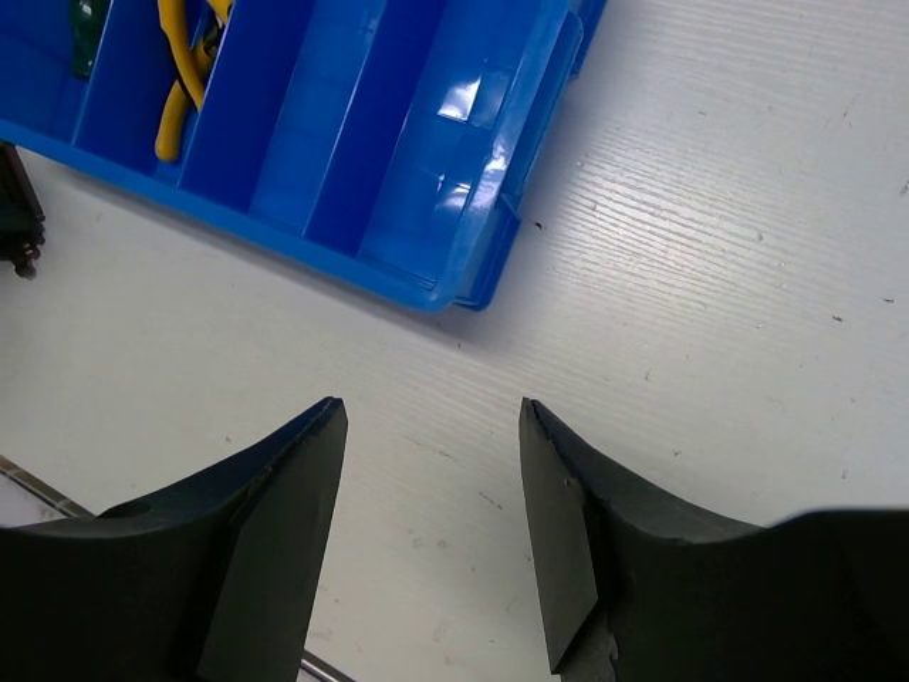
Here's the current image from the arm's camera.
**Question:** Is the gripper going to be short of the pliers at (193, 63) even after moving 200 mm in the direction it points?
**Answer:** yes

**Question:** which way to nudge the arm for the pliers at (193, 63), left or right
**Answer:** left

